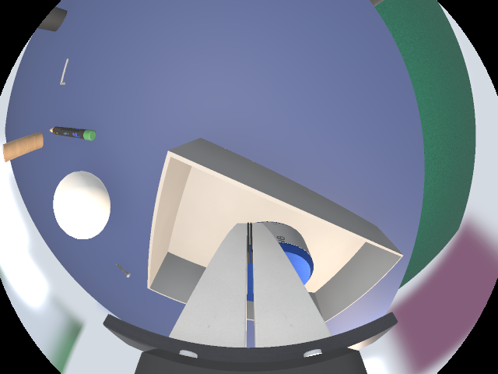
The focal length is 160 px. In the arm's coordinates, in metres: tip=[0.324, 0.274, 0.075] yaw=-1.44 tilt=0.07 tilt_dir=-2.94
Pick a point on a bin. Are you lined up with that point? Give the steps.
Bin: at (231, 205)
Going straight down, the gripper lands at: (249, 211)
Offset right in the picture ≈ -0.014 m
Offset up in the picture ≈ 0.007 m
Picture right, in the arm's axes = (cos(yaw), sin(yaw)) = (cos(-1.44), sin(-1.44)) = (0.130, -0.991)
Picture up, in the arm's axes = (-sin(yaw), cos(yaw)) = (0.991, 0.130)
Move = offset right × picture right + offset up × picture up = -0.014 × (0.130, -0.991) + 0.007 × (0.991, 0.130) = (0.005, 0.015) m
New position = tip + move = (0.324, 0.274) + (0.005, 0.015) = (0.329, 0.289) m
Distance to move = √(0.005² + 0.015²) = 0.016 m
Lined up (within 0.02 m)? 0.016 < 0.02, so yes
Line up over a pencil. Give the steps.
Pencil: at (75, 132)
Going straight down, the gripper lands at: (249, 211)
Offset right in the picture ≈ -0.182 m
Offset up in the picture ≈ 0.089 m
Picture right, in the arm's axes = (cos(yaw), sin(yaw)) = (cos(-1.44), sin(-1.44)) = (0.130, -0.991)
Picture up, in the arm's axes = (-sin(yaw), cos(yaw)) = (0.991, 0.130)
Move = offset right × picture right + offset up × picture up = -0.182 × (0.130, -0.991) + 0.089 × (0.991, 0.130) = (0.065, 0.192) m
New position = tip + move = (0.324, 0.274) + (0.065, 0.192) = (0.389, 0.466) m
Distance to move = √(0.065² + 0.192²) = 0.203 m
Lined up before the move (within 0.02 m)? 0.203 ≥ 0.02, so no
